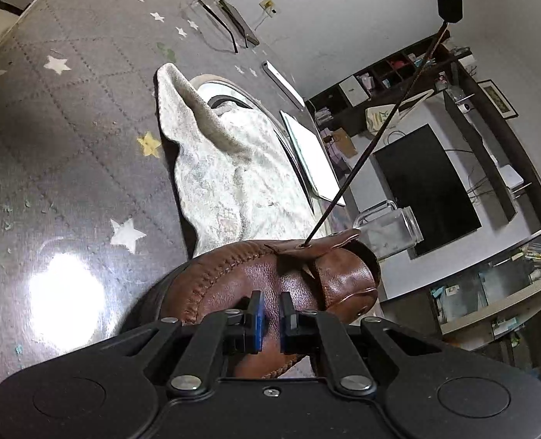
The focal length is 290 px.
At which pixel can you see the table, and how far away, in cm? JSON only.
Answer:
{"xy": [59, 144], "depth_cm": 14.3}

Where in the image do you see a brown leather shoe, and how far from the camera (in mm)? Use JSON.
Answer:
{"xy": [272, 277], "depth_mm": 176}

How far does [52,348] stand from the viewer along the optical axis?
3.89 inches

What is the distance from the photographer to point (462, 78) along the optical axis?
1.949 m

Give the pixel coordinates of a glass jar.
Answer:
[392,226]

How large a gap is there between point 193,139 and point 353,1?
2.322m

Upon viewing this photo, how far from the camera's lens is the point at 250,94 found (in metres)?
0.442

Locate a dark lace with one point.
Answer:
(373, 142)

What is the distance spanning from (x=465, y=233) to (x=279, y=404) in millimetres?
2441

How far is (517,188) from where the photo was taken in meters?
1.549

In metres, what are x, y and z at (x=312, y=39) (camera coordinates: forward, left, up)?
(2.045, -0.345, 1.497)

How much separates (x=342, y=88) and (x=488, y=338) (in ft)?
8.240

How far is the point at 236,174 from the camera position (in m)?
0.300

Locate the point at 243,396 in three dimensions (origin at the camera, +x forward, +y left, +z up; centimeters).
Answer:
(5.1, 0.6, -3.6)

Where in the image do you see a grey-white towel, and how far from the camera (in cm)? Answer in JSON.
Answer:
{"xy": [228, 172], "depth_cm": 29.0}

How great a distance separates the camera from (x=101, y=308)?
13.3 cm

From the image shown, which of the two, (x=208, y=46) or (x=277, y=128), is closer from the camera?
(x=208, y=46)

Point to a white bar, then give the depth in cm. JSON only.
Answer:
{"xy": [283, 83], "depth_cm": 62.1}

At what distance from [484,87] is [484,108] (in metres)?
0.201

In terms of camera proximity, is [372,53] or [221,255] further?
[372,53]

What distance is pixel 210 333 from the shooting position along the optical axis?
7.8 cm

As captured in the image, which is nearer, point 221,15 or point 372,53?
point 221,15

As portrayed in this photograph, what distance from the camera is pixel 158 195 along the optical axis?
8.06 inches
